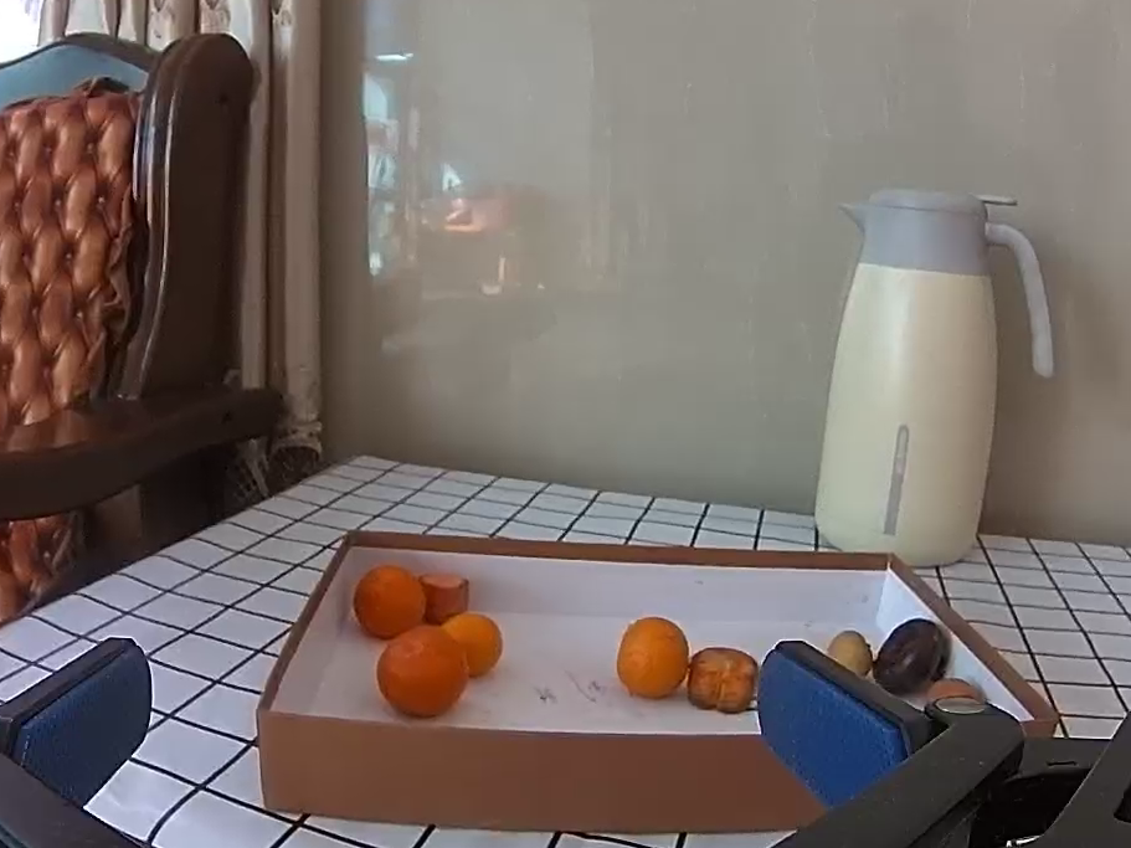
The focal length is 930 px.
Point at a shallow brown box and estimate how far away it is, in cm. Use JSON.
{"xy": [544, 746], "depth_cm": 33.1}
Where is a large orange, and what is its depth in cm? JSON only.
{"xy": [420, 673], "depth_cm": 41.6}
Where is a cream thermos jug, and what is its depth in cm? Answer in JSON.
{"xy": [909, 426], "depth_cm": 61.2}
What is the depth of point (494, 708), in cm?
43.8
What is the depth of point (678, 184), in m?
0.791
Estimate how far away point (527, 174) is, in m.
0.842
